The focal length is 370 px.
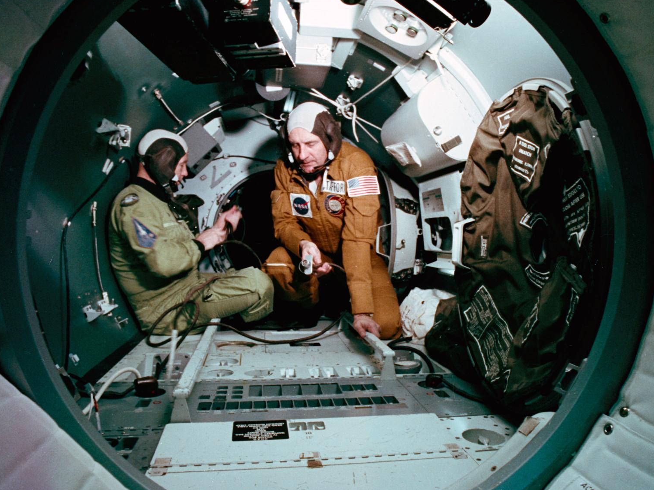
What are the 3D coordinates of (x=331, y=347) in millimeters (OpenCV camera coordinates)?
(37, 709, 2592)

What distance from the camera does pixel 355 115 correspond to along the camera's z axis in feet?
11.1

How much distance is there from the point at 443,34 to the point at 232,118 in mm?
2119

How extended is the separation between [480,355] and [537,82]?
131cm

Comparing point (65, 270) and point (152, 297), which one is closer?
point (65, 270)

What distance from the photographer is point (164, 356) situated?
7.77 ft

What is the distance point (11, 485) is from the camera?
739 mm

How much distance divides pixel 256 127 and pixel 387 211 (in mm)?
1517

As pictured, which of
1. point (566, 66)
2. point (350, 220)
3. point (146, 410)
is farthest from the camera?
point (350, 220)

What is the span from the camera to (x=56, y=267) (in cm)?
191

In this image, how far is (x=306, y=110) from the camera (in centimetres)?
309

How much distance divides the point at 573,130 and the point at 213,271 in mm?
3216

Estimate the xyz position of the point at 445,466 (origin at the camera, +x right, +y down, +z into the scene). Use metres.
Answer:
(0.43, 0.80, 1.34)

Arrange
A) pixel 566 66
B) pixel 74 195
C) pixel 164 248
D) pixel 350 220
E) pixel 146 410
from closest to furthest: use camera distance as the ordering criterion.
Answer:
pixel 566 66, pixel 146 410, pixel 74 195, pixel 164 248, pixel 350 220

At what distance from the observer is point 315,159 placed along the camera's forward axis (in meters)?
3.19

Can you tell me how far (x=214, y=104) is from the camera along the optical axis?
3.34 meters

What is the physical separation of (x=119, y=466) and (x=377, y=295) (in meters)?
2.59

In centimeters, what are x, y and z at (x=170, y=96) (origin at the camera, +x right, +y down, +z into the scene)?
(-113, -109, 280)

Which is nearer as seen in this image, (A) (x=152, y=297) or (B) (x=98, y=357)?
(B) (x=98, y=357)

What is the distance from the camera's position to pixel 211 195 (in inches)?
144

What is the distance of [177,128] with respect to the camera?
3.19m

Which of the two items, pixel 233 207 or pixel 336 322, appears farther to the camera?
pixel 233 207

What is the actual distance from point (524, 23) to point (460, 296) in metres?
1.38
